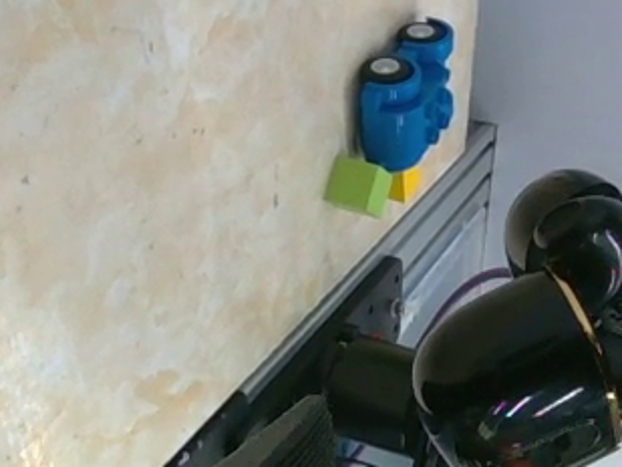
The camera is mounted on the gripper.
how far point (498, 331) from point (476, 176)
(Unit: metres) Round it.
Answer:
The distance is about 0.60 m.
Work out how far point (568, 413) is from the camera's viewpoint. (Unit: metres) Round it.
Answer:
Somewhere near 0.13 m.
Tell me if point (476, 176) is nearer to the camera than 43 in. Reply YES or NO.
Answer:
YES.
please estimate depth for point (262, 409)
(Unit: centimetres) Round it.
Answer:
The camera is 45 cm from point (262, 409).
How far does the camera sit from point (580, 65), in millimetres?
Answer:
The depth is 669 mm.
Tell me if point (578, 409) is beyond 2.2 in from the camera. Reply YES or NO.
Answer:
YES.
